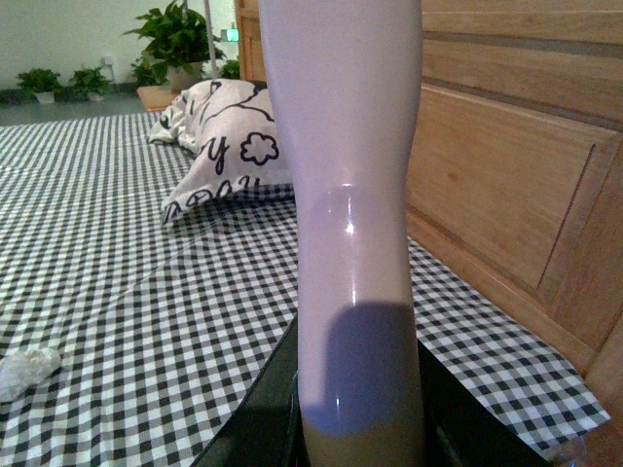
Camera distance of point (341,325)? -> 69 mm.
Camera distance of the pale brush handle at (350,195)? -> 79 mm.
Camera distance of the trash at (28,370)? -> 387 mm.
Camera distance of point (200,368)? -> 413 mm.
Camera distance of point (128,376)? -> 405 mm.
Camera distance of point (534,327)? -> 484 mm.
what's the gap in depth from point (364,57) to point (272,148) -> by 620 mm
